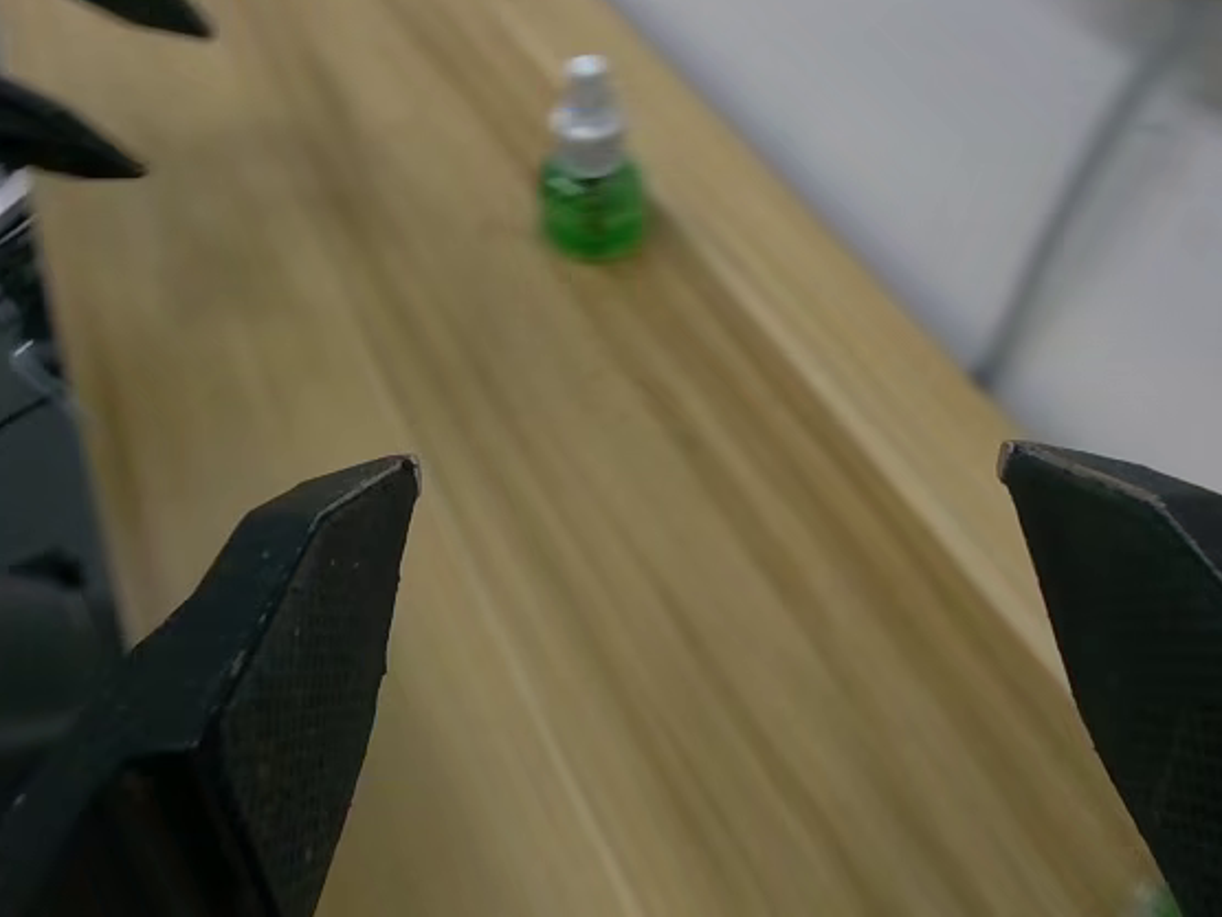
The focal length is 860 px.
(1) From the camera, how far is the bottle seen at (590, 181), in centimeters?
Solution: Roughly 33.1 cm from the viewpoint.
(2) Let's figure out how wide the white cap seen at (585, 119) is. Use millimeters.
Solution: About 26 mm across.
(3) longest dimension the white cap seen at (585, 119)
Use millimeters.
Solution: Somewhere around 44 mm.
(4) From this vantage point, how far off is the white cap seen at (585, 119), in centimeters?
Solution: It's about 31.7 cm away.
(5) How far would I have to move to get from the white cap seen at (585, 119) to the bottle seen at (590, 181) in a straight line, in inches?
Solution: My estimate is 0.9 in.
